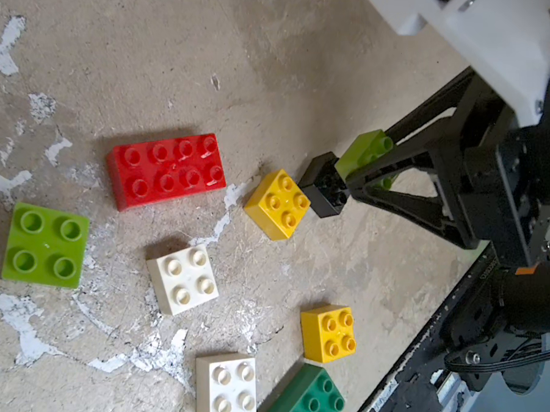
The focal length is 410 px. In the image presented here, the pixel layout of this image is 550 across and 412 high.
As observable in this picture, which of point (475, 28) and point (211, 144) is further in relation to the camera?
point (211, 144)

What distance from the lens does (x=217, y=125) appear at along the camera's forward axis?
0.278 metres

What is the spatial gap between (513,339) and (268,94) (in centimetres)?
32.6

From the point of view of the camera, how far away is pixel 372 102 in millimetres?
372

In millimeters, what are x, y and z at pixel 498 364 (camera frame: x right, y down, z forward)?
(201, 138, 390)

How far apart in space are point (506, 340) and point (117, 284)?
14.76 inches

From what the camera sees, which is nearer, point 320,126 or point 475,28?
point 475,28

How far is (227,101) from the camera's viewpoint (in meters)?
0.285

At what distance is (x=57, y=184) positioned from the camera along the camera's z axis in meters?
0.213

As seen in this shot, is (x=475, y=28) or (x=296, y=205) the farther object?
(x=296, y=205)

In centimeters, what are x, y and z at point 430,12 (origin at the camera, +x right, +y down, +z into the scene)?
(6.3, -7.4, 18.9)

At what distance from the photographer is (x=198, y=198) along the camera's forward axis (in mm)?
262

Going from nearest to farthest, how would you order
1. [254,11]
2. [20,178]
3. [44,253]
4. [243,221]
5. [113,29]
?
[44,253]
[20,178]
[113,29]
[243,221]
[254,11]

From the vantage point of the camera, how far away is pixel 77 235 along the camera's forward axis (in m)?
0.175

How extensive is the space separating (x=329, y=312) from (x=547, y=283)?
9.07 inches

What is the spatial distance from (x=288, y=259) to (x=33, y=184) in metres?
0.171

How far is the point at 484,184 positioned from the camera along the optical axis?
19.0cm

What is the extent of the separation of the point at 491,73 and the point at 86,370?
23.4cm

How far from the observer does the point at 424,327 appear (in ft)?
1.256

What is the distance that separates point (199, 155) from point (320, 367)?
0.170 m

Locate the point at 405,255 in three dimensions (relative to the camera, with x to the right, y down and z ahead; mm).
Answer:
(110, 42, 372)

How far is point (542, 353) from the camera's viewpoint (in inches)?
15.33

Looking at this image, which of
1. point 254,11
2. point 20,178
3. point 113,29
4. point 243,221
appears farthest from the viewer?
point 254,11
